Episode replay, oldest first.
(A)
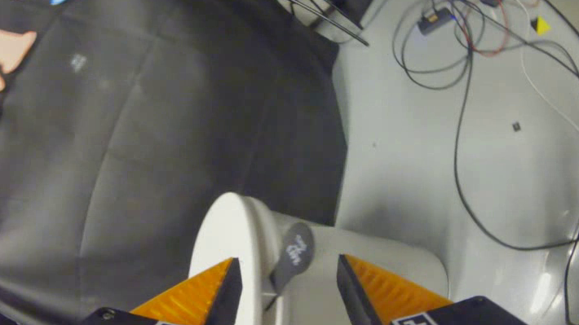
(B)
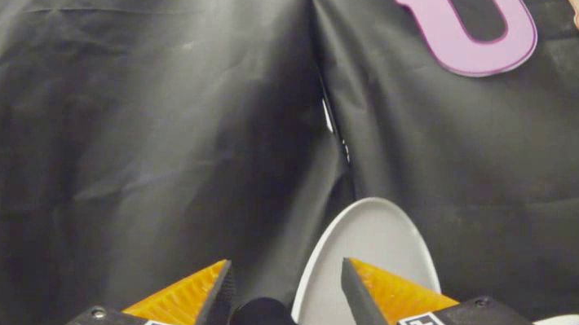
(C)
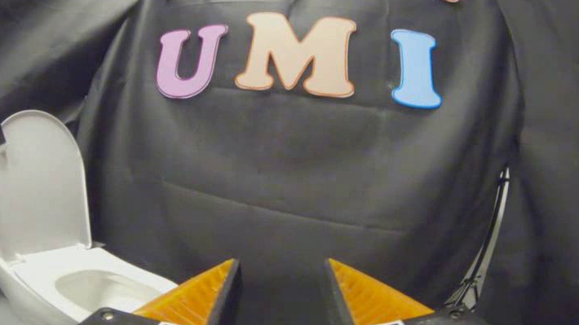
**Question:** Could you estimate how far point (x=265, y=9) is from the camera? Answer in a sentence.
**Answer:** Point (x=265, y=9) sits 70.2 centimeters from the camera.

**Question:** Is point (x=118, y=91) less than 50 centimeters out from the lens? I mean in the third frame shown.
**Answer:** No

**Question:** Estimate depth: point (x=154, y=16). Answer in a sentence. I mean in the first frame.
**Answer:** Point (x=154, y=16) is at a depth of 47.5 centimeters.

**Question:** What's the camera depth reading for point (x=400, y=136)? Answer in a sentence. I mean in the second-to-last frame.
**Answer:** The distance from the camera to point (x=400, y=136) is 54.7 centimeters.

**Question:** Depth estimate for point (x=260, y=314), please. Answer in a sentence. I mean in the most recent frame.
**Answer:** Point (x=260, y=314) lies at roughly 68.4 centimeters from the camera.

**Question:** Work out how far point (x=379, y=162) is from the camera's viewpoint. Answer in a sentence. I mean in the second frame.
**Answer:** Point (x=379, y=162) has a depth from the camera of 57.9 centimeters.

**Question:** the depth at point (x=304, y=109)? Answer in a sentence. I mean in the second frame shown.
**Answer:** As far as I can tell, point (x=304, y=109) is 60.1 centimeters from the camera.

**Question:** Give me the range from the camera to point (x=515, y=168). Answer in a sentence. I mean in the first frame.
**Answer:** The distance between the lens and point (x=515, y=168) is 22.4 centimeters.

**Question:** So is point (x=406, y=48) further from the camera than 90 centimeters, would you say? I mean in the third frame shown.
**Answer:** No

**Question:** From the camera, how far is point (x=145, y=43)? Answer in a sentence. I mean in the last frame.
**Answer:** Point (x=145, y=43) lies at roughly 82.0 centimeters from the camera.

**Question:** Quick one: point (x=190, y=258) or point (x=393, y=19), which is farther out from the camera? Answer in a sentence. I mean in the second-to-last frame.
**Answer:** Of point (x=393, y=19) and point (x=190, y=258), the one farther from the camera is point (x=393, y=19).

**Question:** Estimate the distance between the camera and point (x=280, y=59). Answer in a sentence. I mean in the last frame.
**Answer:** From the lens, point (x=280, y=59) is about 69.6 centimeters away.

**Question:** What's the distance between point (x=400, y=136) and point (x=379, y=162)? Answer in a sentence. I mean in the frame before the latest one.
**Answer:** The distance separating point (x=400, y=136) and point (x=379, y=162) is roughly 8.4 centimeters.

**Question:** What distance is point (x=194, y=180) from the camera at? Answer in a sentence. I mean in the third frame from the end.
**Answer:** Looking through the camera, point (x=194, y=180) is about 52.5 centimeters away.

